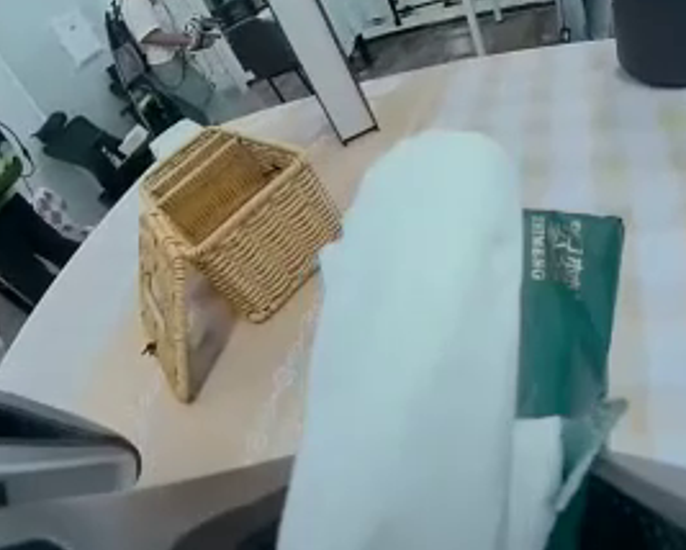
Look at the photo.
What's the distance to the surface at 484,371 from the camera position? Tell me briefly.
Close to 0.068 m.
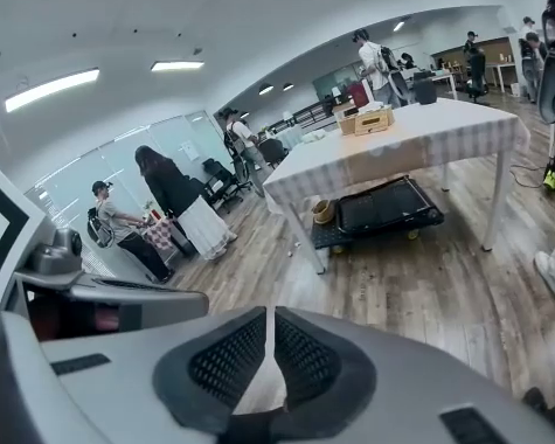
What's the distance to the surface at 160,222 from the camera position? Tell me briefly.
Close to 2.100 m.
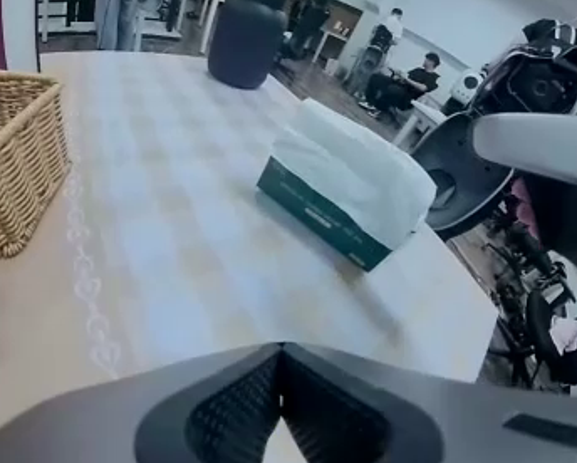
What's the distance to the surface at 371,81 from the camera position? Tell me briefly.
Close to 3.319 m.
